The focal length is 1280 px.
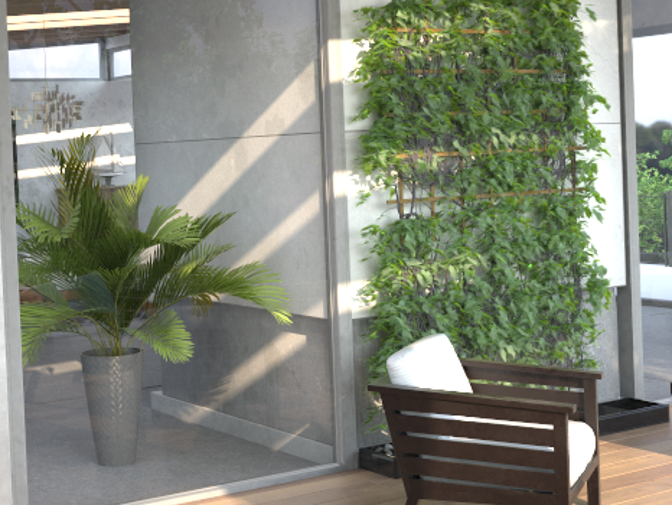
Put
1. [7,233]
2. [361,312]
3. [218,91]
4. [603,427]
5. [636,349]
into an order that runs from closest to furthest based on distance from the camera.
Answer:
1. [7,233]
2. [218,91]
3. [361,312]
4. [603,427]
5. [636,349]

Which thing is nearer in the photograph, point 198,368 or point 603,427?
point 198,368

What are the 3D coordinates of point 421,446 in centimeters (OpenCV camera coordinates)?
(33, 76, 514)

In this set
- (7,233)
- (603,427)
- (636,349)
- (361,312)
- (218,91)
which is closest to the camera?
(7,233)

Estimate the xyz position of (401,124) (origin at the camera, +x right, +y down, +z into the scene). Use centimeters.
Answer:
(32, -63, 630)

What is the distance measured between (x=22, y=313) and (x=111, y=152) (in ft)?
2.69

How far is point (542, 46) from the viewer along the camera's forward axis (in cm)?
690

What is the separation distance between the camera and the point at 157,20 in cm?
577

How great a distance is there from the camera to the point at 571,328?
23.1 ft

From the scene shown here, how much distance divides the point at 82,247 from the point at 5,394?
2.37 ft

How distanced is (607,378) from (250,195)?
2695 mm

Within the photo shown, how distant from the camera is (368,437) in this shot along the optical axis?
6.63 metres

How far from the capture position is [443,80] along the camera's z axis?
6428mm

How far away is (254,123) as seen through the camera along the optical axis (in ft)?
20.0

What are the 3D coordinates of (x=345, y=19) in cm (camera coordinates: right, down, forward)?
(5, -116, 635)

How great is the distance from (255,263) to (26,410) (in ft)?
4.30

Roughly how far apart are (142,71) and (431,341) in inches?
69.6

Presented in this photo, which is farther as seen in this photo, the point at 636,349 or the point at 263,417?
the point at 636,349

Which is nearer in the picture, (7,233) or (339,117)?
(7,233)

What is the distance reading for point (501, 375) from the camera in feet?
19.0

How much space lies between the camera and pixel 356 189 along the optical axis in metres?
6.43

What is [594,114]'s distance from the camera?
7380 mm

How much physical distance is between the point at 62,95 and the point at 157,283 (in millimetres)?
964
